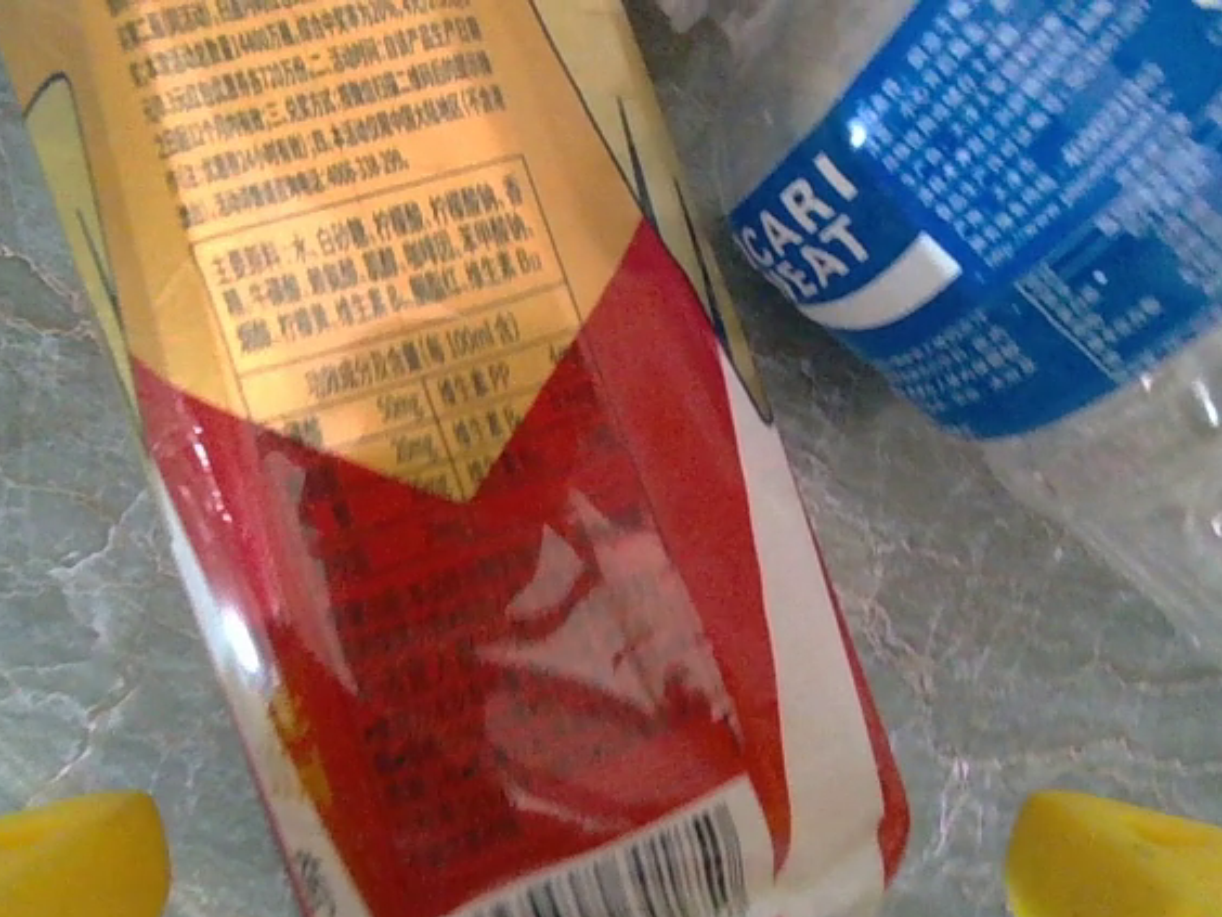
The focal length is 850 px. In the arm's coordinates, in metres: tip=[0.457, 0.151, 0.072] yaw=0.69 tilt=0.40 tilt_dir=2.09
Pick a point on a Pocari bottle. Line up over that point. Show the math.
Pocari bottle: at (1010, 217)
Spot straight below the gripper: (588, 831)
Error right in the picture ~ 0.042 m
Error up in the picture ~ 0.065 m
Picture right, in the arm's axes = (cos(yaw), sin(yaw)) = (cos(0.69), sin(0.69)) = (0.771, 0.637)
Picture up, in the arm's axes = (-sin(yaw), cos(yaw)) = (-0.637, 0.771)
Move = error right * picture right + error up * picture up = 0.042 * (0.771, 0.637) + 0.065 * (-0.637, 0.771) = (-0.009, 0.077) m
Target = tip + move = (0.457, 0.151) + (-0.009, 0.077) = (0.448, 0.228) m
Length of the move = sqrt((-0.009)**2 + 0.077**2) = 0.078 m
Lined up already (within 0.02 m)? 0.078 >= 0.02, so no
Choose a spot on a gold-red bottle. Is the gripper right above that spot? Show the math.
Gold-red bottle: at (510, 543)
Spot straight below the gripper: (588, 831)
Error right in the picture ~ -0.009 m
Error up in the picture ~ 0.033 m
Picture right, in the arm's axes = (cos(yaw), sin(yaw)) = (cos(0.69), sin(0.69)) = (0.771, 0.637)
Picture up, in the arm's axes = (-sin(yaw), cos(yaw)) = (-0.637, 0.771)
Move = error right * picture right + error up * picture up = -0.009 * (0.771, 0.637) + 0.033 * (-0.637, 0.771) = (-0.028, 0.020) m
Target = tip + move = (0.457, 0.151) + (-0.028, 0.020) = (0.429, 0.171) m
Length of the move = sqrt((-0.028)**2 + 0.020**2) = 0.034 m
Lined up (within 0.02 m)? 0.034 >= 0.02, so no
